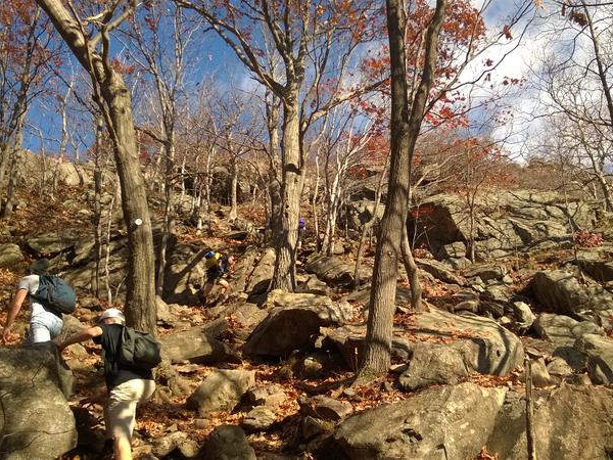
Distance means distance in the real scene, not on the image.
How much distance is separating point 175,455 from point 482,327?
19.5ft

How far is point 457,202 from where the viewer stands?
20.0 m

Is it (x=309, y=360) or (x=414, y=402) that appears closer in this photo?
(x=414, y=402)

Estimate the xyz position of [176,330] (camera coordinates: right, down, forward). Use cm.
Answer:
(-285, 222, 1003)

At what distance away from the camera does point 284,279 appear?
1101 centimetres

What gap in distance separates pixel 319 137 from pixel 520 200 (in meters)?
11.6

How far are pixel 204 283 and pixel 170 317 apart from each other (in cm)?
337

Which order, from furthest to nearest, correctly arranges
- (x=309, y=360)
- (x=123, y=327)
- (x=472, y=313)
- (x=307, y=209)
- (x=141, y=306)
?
(x=307, y=209) > (x=472, y=313) > (x=309, y=360) > (x=141, y=306) > (x=123, y=327)

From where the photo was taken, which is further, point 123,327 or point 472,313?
point 472,313

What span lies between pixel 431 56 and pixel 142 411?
6606 millimetres

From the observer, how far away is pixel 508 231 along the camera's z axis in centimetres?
1946

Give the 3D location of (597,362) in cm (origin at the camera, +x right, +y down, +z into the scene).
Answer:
(484, 221, 703)

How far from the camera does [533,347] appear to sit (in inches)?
352

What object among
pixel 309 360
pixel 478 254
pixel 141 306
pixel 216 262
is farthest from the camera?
pixel 478 254

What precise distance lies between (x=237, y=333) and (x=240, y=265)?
19.0 ft

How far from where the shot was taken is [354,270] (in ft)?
45.9

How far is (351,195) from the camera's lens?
2380cm

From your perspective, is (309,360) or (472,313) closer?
(309,360)

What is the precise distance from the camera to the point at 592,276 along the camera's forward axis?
13.6 m

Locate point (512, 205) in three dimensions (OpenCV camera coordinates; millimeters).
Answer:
(9893, -1153, 20574)

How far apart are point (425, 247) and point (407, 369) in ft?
49.2

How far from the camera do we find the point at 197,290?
1432 centimetres

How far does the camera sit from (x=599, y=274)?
13.4 metres
